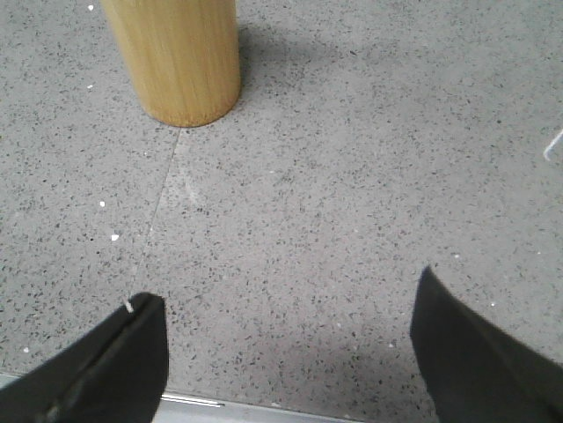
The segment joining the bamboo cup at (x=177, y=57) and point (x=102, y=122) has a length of 0.10 metres.
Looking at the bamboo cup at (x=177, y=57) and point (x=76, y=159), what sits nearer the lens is the bamboo cup at (x=177, y=57).
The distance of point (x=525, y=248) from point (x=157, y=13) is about 0.26 metres.
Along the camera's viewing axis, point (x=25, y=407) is 0.07 metres out.
